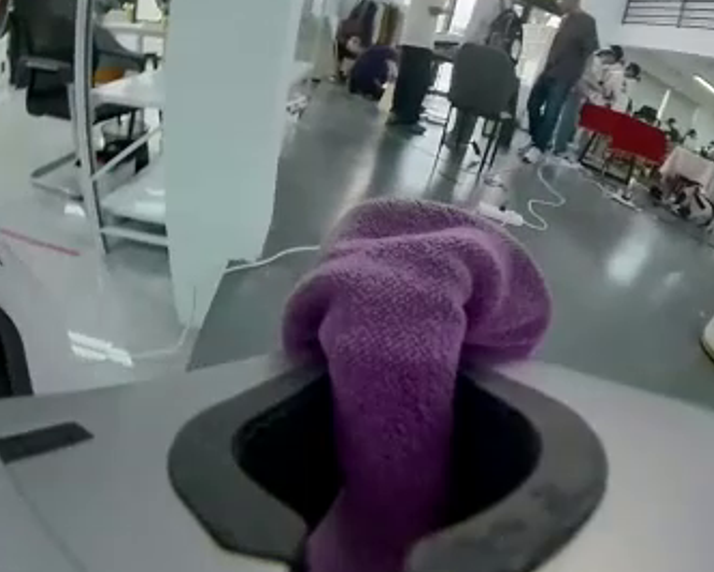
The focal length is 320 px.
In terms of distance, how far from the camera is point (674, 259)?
148.5 centimetres

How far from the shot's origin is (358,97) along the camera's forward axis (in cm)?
333.4

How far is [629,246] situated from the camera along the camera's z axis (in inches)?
59.52

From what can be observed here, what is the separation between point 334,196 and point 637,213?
2451mm

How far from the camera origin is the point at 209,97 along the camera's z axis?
600mm

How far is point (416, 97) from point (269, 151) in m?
2.183

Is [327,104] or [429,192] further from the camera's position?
[327,104]

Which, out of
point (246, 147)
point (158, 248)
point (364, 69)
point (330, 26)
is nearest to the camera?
point (246, 147)

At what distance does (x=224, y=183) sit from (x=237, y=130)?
0.138m

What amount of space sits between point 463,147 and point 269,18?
2147 millimetres

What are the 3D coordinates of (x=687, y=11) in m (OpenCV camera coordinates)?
(5.734, -4.262, 2.519)

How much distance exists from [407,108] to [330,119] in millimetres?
695

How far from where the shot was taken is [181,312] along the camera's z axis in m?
0.996

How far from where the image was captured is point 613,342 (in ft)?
2.919

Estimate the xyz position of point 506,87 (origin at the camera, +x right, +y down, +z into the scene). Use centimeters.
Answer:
(88.2, -113.8, 153.6)

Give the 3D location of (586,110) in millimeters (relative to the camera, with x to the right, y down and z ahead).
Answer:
(2461, -1743, 2599)

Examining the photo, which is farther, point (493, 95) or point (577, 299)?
point (493, 95)

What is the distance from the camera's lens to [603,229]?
5.350ft

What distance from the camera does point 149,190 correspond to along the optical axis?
1.238m

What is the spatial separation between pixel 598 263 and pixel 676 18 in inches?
251.31

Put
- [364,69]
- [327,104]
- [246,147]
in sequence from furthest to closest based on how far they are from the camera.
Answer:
[364,69]
[327,104]
[246,147]

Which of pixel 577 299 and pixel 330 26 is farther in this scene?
pixel 330 26

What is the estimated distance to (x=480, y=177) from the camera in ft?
6.256
